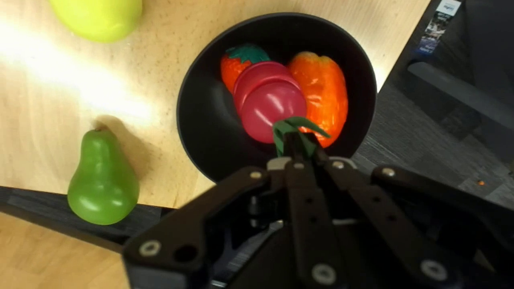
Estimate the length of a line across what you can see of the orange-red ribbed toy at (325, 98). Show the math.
True size ~ 7.7 cm
Opposite edges: (308, 51), (339, 134)
Apparent size = sqrt((339 - 308)**2 + (134 - 51)**2) = 89 px
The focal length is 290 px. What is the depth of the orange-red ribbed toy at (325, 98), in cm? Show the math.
Distance = focal length * true size / apparent size = 290 * 7.7 / 89 = 25.1 cm
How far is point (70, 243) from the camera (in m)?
0.581
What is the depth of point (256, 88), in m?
0.201
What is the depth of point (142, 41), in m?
0.262
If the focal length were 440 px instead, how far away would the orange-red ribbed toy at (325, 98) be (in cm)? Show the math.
Distance = focal length * true size / apparent size = 440 * 7.7 / 89 = 38.1 cm
